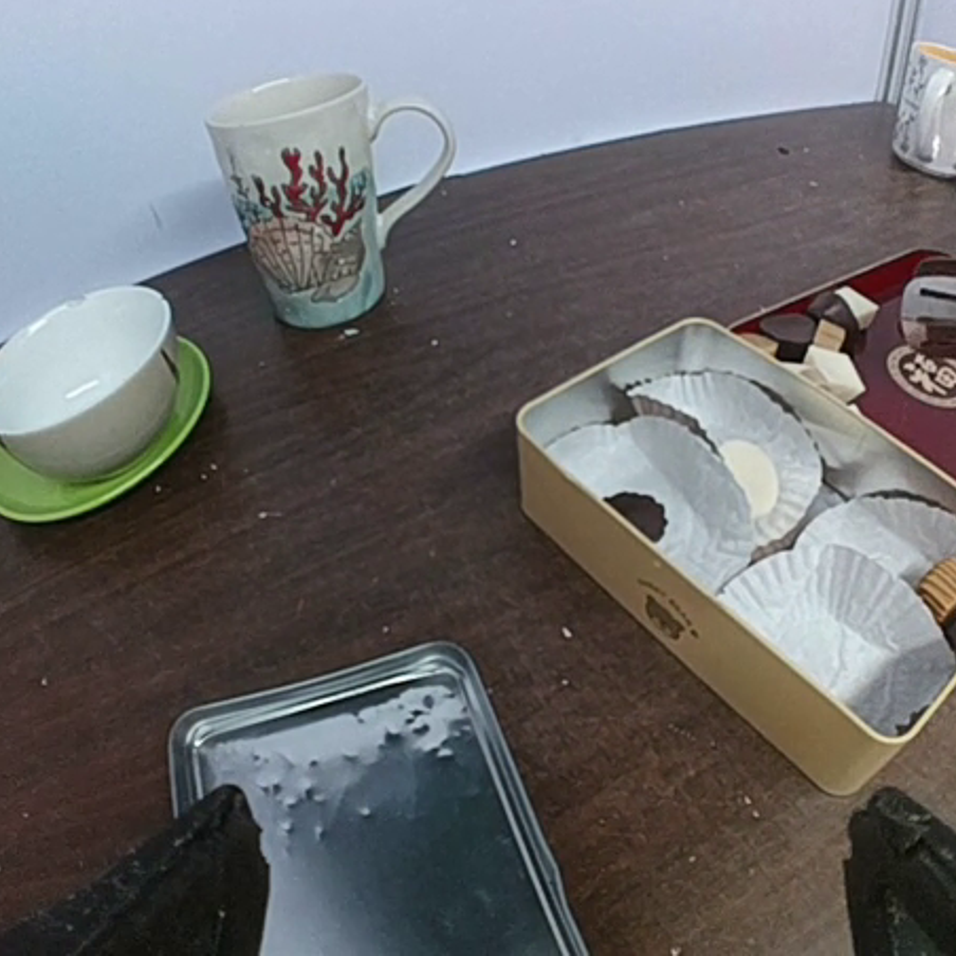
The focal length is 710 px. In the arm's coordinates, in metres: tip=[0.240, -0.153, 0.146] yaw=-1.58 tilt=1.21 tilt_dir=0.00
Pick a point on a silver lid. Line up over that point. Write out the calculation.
Silver lid: at (383, 787)
Going straight down, the gripper lands at: (566, 946)
Gap right in the picture ≈ -0.063 m
Gap up in the picture ≈ 0.053 m
Picture right, in the arm's axes = (cos(yaw), sin(yaw)) = (cos(-1.58), sin(-1.58)) = (-0.009, -1.000)
Picture up, in the arm's axes = (-sin(yaw), cos(yaw)) = (1.000, -0.009)
Move = gap right * picture right + gap up * picture up = -0.063 * (-0.009, -1.000) + 0.053 * (1.000, -0.009) = (0.054, 0.063) m
Target = tip + move = (0.240, -0.153) + (0.054, 0.063) = (0.294, -0.090) m
Length of the move = sqrt(0.054^2 + 0.063^2) = 0.083 m
Already lined up (within 0.02 m)? 0.083 >= 0.02, so no
